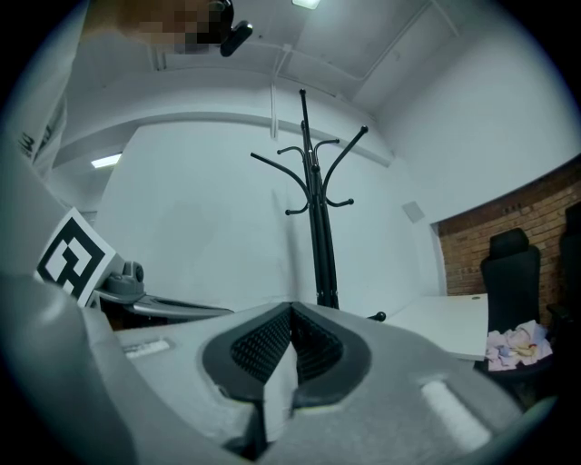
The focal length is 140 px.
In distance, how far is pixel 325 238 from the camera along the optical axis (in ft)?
1.19

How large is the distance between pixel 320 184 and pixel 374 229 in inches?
29.15

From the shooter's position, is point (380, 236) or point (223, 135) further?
point (380, 236)

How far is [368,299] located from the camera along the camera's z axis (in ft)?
2.42

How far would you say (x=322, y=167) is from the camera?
3.028 feet

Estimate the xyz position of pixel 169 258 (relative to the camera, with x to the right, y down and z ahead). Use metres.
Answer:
(-0.523, 0.111, 0.469)

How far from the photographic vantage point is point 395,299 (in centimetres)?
82.1

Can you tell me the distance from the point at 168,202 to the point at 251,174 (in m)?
0.46

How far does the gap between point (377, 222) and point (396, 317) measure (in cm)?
74.8

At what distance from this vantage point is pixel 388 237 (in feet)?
3.15

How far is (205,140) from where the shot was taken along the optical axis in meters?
0.68

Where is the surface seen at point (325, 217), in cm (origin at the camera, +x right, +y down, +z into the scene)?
(9.6, -4.2, 38.0)

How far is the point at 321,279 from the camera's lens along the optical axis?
34.1cm

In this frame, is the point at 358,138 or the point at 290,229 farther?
the point at 290,229

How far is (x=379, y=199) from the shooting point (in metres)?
1.06

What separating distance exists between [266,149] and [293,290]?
84.6 centimetres

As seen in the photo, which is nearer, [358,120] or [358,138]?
[358,138]

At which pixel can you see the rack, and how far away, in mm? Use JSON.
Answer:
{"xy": [318, 218], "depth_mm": 378}
